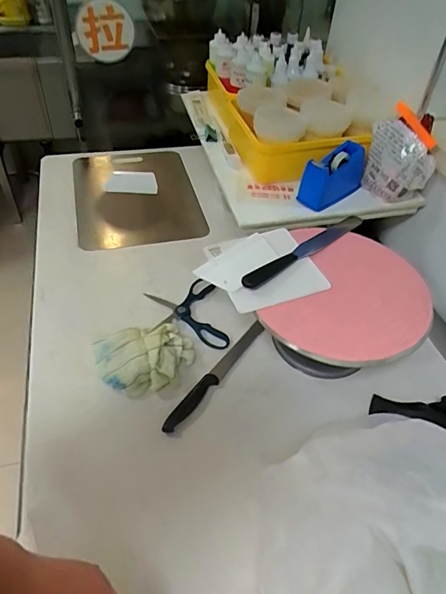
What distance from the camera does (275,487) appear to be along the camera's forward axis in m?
0.466

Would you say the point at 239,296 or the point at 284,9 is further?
the point at 284,9

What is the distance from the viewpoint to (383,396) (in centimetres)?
73.4

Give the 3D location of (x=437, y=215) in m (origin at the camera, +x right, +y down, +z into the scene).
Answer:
(0.423, -0.161, 0.871)

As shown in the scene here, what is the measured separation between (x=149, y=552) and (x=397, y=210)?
73.3cm

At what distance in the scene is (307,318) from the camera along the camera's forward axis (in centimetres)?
67.0

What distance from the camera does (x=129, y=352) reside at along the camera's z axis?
71.6 cm

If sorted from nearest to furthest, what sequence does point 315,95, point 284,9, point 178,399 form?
1. point 178,399
2. point 315,95
3. point 284,9

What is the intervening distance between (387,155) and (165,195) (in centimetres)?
53.0

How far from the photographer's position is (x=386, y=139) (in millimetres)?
829

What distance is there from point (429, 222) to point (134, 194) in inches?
26.50

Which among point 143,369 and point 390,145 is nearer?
point 143,369

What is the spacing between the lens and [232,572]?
0.560 m

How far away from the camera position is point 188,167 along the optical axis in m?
1.228

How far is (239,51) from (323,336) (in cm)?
73.6

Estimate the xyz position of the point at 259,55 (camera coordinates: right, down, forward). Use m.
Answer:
(0.084, -0.557, 0.993)

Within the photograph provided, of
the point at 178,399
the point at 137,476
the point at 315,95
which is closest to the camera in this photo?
the point at 137,476

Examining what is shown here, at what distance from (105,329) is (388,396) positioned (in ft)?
1.703

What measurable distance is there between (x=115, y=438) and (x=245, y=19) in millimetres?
1782

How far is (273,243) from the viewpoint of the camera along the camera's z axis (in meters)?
0.751

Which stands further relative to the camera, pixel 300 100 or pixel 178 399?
pixel 300 100

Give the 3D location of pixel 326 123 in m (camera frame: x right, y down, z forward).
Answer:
(0.212, -0.357, 0.893)

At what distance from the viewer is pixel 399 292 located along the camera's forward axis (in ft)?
2.255
